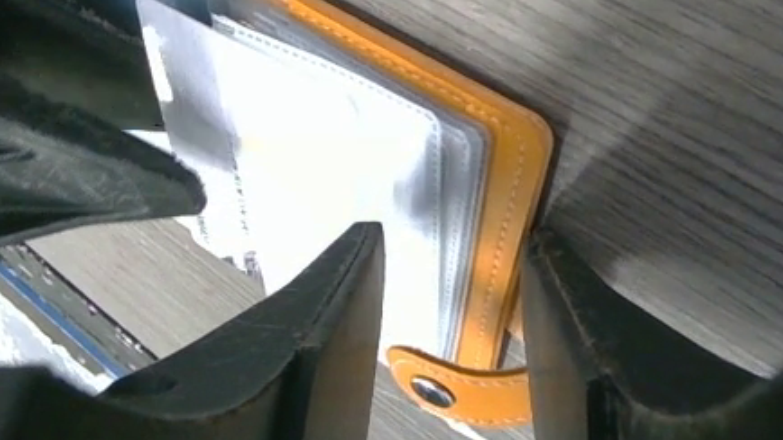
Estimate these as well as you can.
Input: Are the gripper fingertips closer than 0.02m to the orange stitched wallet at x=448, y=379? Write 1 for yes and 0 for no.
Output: 0
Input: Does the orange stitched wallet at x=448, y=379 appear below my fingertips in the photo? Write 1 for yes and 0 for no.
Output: 1
